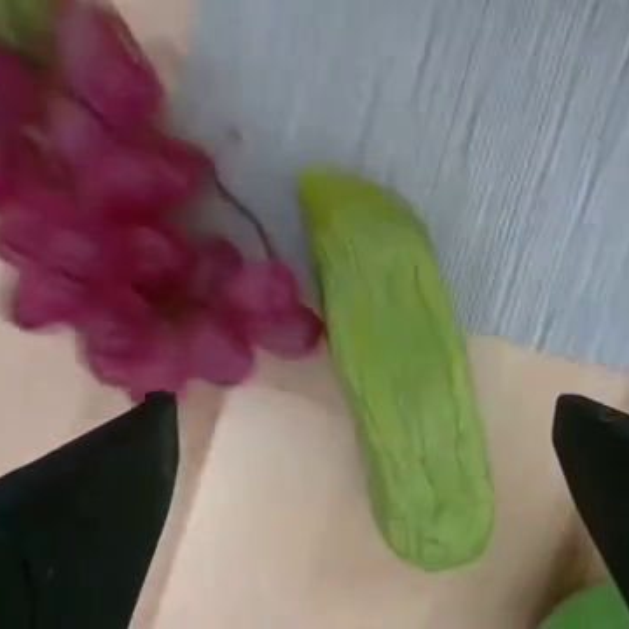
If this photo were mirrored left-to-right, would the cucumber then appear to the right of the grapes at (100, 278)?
no
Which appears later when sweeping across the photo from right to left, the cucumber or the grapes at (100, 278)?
the grapes
